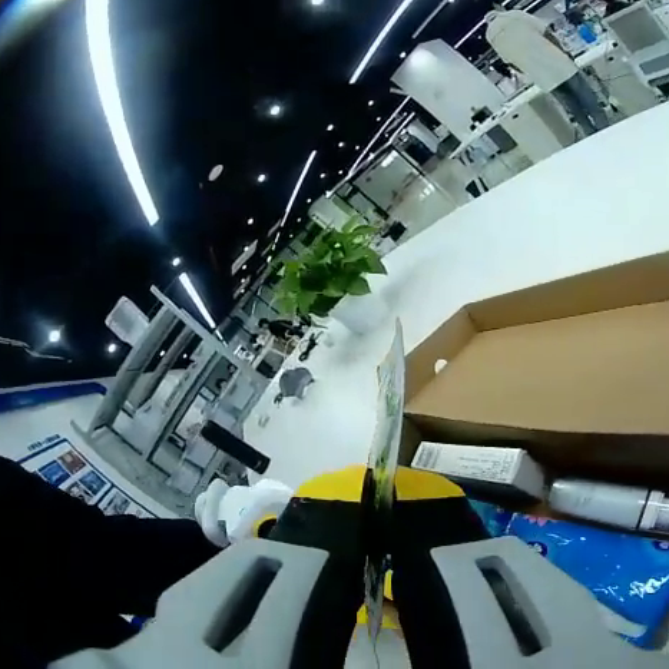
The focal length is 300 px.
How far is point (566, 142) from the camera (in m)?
1.998
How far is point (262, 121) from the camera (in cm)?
306.4
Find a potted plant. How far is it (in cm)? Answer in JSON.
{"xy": [324, 275], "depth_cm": 78.5}
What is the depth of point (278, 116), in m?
3.257
